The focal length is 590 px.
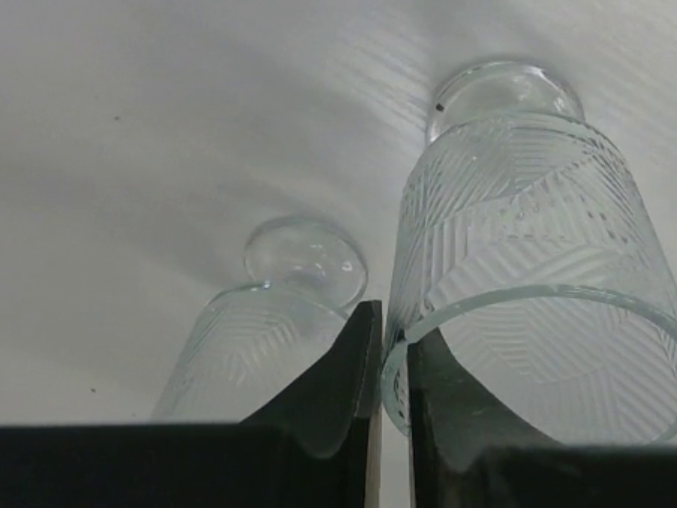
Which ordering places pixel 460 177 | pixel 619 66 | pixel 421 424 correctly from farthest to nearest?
1. pixel 619 66
2. pixel 460 177
3. pixel 421 424

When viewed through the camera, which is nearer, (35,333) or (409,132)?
(409,132)

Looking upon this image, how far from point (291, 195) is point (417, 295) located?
0.428 feet

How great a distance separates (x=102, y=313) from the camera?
0.318m

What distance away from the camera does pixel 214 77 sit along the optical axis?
0.214 metres

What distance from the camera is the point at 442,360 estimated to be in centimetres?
10.5

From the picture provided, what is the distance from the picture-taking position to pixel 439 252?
0.126 metres

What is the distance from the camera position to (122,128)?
0.775 feet

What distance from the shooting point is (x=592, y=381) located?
0.470 ft

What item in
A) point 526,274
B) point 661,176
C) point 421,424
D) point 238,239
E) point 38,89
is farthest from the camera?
point 238,239

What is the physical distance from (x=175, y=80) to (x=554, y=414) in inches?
6.72

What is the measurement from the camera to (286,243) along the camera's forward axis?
0.840 ft

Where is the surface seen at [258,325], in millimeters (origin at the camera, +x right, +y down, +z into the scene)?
(-30, 27, 227)

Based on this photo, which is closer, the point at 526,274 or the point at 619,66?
the point at 526,274

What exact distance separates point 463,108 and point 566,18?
1.69 inches

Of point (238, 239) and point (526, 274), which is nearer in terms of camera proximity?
point (526, 274)

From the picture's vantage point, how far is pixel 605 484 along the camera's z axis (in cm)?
3.0

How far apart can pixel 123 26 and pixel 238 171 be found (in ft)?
0.215

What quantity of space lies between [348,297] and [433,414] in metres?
0.188

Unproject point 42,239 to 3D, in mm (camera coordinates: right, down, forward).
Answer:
(-139, -7, 287)

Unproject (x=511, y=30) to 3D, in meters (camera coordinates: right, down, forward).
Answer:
(0.055, -0.071, 0.182)

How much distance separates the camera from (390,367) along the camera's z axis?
4.82 inches

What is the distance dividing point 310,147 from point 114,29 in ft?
0.258
